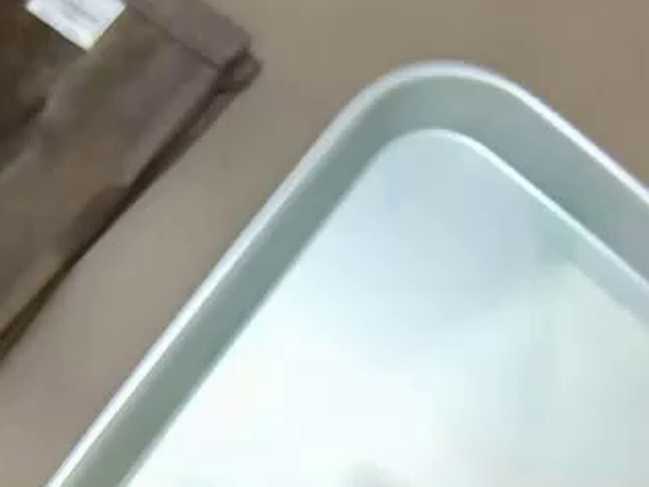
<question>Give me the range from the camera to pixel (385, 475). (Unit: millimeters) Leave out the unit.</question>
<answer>244</answer>
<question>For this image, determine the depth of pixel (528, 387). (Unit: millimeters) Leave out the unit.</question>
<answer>261</answer>
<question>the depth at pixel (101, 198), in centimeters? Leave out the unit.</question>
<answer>24.8</answer>
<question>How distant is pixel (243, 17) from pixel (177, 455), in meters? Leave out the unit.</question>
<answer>0.167</answer>
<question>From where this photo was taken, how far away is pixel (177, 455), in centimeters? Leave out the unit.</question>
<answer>23.3</answer>
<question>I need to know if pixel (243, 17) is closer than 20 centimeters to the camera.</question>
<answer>no</answer>
